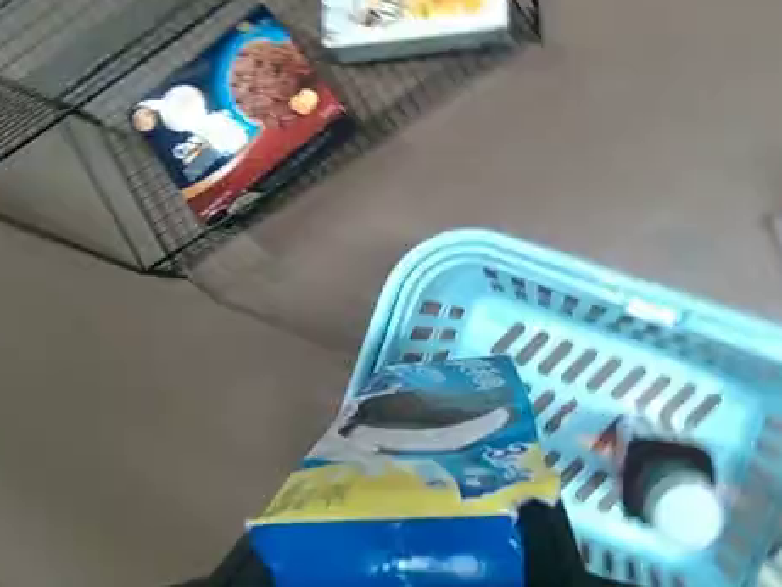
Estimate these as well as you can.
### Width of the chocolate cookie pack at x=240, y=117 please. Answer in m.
0.151

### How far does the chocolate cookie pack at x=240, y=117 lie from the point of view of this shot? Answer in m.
0.552

